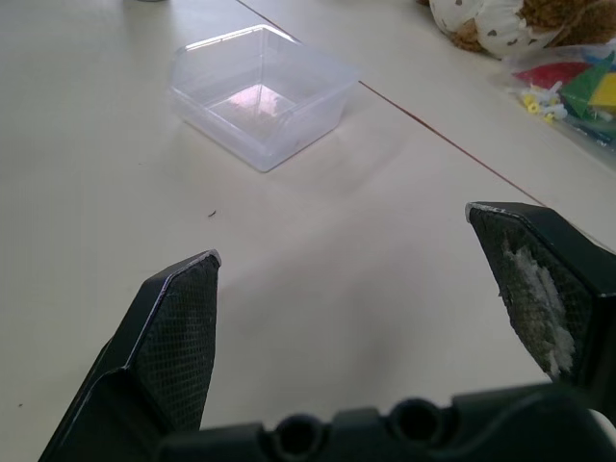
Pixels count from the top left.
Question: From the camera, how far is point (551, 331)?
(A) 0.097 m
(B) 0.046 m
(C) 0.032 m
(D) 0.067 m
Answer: (D) 0.067 m

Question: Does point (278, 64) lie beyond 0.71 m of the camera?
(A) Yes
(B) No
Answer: (B) No

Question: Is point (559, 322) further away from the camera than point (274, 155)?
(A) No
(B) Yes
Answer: (A) No

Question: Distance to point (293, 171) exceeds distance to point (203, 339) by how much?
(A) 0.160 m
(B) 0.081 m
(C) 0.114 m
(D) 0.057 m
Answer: (A) 0.160 m

